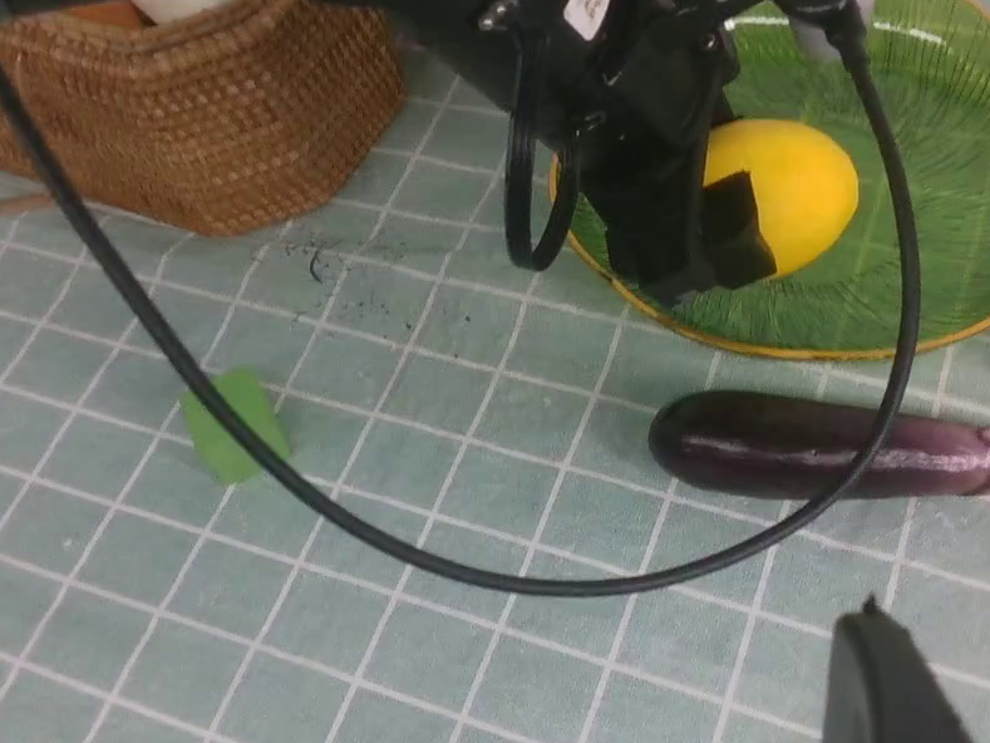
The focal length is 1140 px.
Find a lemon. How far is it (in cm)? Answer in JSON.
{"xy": [799, 171], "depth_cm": 45.5}
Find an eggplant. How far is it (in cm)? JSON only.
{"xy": [749, 443], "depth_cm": 46.3}
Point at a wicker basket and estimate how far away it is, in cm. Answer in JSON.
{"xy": [215, 114], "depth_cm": 53.3}
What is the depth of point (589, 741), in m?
0.444
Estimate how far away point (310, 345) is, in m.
0.563
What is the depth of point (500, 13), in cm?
30.9
